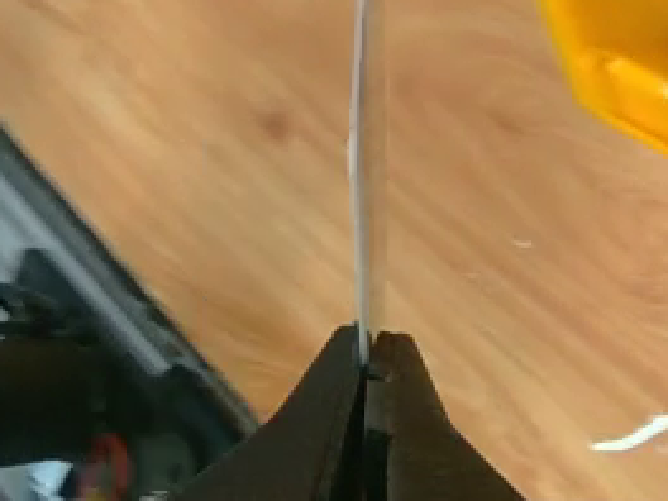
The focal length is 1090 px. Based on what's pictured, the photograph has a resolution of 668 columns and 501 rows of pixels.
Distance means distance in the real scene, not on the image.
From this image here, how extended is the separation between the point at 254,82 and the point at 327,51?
0.164 ft

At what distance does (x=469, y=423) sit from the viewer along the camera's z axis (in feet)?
1.252

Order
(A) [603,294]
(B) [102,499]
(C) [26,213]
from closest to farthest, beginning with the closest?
(A) [603,294] → (B) [102,499] → (C) [26,213]

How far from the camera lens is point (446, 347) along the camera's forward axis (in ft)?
1.280

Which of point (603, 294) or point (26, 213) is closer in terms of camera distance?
point (603, 294)

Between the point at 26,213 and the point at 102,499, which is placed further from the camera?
the point at 26,213

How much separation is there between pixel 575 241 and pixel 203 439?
225 mm

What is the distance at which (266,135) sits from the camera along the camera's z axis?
47.1 cm

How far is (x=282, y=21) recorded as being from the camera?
0.463m

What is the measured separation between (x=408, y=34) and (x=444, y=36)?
0.061 ft

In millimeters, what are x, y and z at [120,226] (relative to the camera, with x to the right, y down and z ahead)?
(-107, -13, 563)

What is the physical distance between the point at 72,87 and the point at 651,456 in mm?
397

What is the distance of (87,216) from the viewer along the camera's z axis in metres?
0.590

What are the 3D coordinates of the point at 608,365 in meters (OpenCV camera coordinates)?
(0.086, 0.036, 0.337)

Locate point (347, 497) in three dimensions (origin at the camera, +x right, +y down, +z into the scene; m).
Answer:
(0.001, 0.021, 0.092)

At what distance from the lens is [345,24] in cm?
43.2

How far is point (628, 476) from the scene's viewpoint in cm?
33.1

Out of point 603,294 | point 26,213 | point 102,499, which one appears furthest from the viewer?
point 26,213

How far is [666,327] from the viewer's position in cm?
32.0

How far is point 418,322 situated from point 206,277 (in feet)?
0.452

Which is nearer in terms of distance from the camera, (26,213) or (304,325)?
(304,325)

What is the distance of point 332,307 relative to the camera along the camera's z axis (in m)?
0.438

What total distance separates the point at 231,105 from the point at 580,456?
23.2 cm
